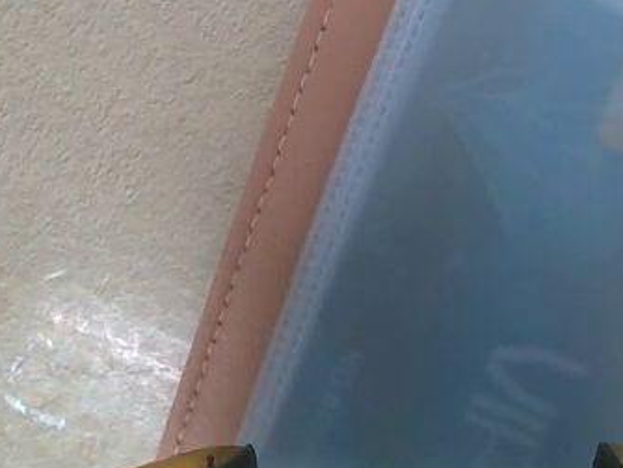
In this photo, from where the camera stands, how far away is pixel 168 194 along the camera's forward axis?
113 millimetres

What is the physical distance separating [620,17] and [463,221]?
0.032 metres

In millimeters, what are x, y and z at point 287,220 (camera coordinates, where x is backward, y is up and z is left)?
(-109, 2, 3)

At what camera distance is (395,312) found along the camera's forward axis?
0.325 ft

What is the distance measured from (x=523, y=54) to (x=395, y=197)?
0.081ft

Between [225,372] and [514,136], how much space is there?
0.187ft

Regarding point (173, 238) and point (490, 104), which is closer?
point (490, 104)

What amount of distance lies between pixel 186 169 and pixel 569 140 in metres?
0.055

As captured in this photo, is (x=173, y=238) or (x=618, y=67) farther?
(x=173, y=238)

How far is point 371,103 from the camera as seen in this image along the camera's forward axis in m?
0.102

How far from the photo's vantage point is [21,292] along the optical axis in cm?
12.1

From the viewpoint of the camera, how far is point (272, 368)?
0.364 feet

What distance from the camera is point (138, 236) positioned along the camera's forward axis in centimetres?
11.5

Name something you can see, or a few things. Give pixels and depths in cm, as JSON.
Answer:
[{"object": "credit card", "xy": [573, 257], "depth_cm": 9.2}, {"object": "spread card holder", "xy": [294, 145], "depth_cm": 10.7}]

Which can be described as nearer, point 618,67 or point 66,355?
point 618,67

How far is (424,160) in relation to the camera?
0.094 m

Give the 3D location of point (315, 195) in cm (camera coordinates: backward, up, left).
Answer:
(-10.8, 0.6, -0.1)

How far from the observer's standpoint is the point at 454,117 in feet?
0.303
